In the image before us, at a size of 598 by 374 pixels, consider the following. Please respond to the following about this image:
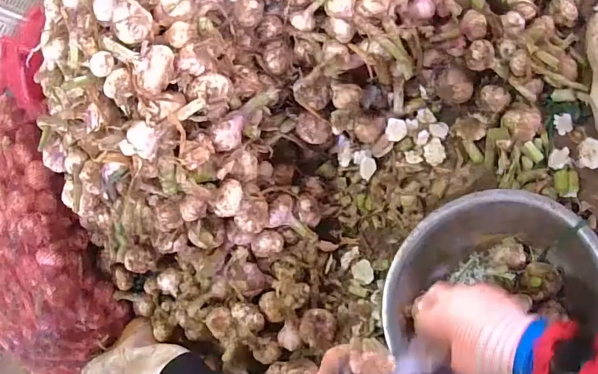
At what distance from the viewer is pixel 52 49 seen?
62.5 cm

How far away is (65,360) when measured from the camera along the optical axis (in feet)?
2.665

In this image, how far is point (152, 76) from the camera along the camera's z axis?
55.2 cm

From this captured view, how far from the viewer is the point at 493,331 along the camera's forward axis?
34.9 centimetres

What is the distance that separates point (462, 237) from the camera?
2.119 feet

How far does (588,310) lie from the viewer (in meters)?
0.517
